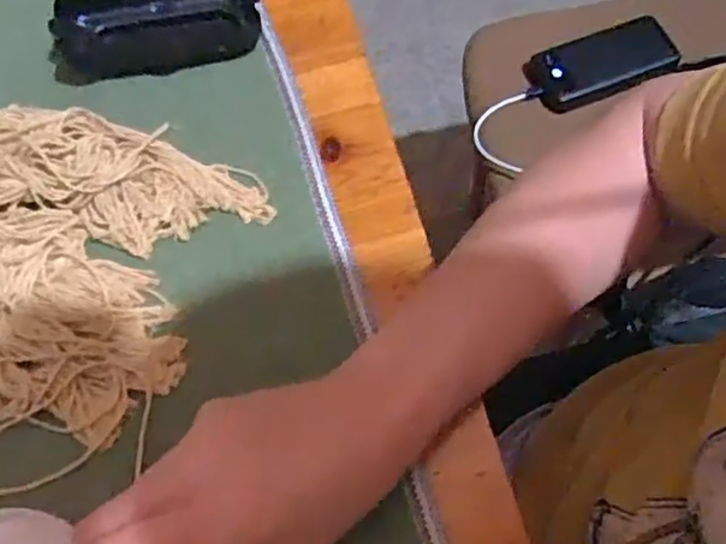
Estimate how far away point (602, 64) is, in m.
0.785
